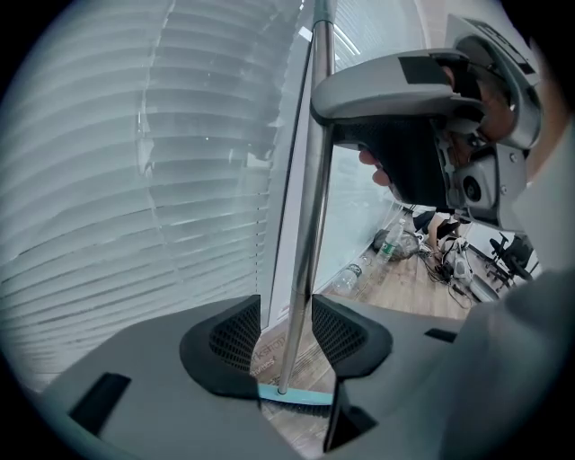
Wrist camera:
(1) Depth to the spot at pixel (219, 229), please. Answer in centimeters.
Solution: That's 17 cm.
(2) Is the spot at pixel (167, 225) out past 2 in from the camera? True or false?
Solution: True
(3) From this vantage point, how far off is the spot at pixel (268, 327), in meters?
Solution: 0.39 m from the camera.
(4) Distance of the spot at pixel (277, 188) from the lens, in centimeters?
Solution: The depth is 19 cm.
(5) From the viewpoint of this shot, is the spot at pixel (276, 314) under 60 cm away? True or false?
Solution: True
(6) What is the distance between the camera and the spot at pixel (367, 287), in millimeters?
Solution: Roughly 624 mm from the viewpoint.
